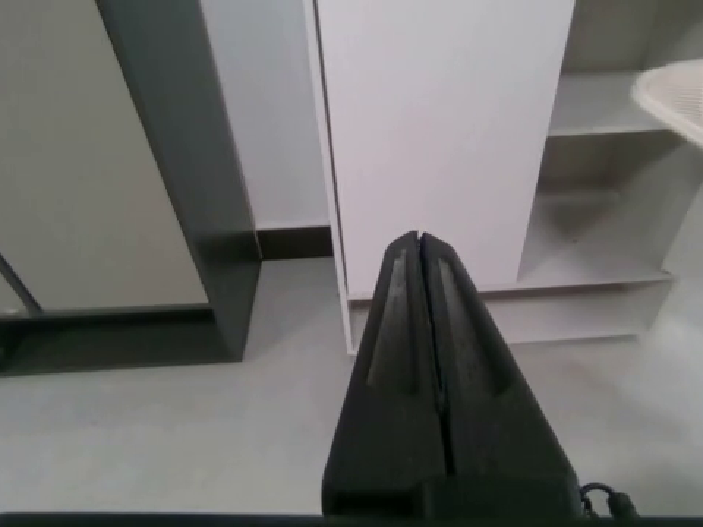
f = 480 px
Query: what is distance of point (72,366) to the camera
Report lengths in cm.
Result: 74.8 centimetres, roughly.
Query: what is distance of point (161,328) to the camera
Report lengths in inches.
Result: Approximately 30.7 inches.
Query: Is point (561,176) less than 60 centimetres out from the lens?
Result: no
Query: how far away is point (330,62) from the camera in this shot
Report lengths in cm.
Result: Depth: 44.4 centimetres.
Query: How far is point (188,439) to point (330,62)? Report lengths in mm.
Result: I'd say 514 millimetres.
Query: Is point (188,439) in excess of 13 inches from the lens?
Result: yes
